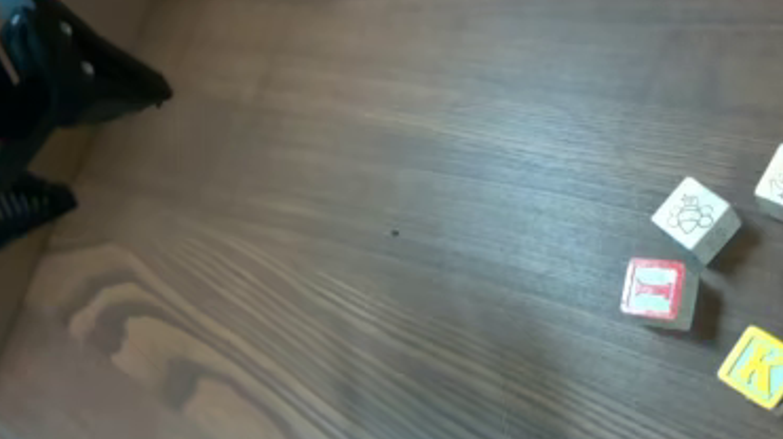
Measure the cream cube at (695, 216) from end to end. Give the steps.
Physical size ≈ 3.6 cm
Opposite edges: (671, 196), (724, 241)
Size in pixels = sqrt((724 - 671)^2 + (241 - 196)^2) = 70 px
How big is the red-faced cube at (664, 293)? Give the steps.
Physical size ≈ 3.5 cm
Opposite edges: (626, 287), (694, 298)
Size in pixels = sqrt((694 - 626)^2 + (298 - 287)^2) = 69 px
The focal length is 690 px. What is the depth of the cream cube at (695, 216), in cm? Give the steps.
Depth = focal length * physical size / size in pixels = 690 * 3.6 / 70 = 35.5 cm
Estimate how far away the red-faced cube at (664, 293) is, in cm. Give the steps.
Depth = focal length * physical size / size in pixels = 690 * 3.5 / 69 = 35.0 cm
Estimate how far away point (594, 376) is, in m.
0.385
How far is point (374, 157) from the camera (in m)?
0.520
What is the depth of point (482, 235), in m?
0.449
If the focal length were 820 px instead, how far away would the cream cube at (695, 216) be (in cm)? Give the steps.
Depth = focal length * physical size / size in pixels = 820 * 3.6 / 70 = 42.2 cm
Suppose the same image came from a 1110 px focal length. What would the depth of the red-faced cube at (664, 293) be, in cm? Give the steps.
Depth = focal length * physical size / size in pixels = 1110 * 3.5 / 69 = 56.3 cm
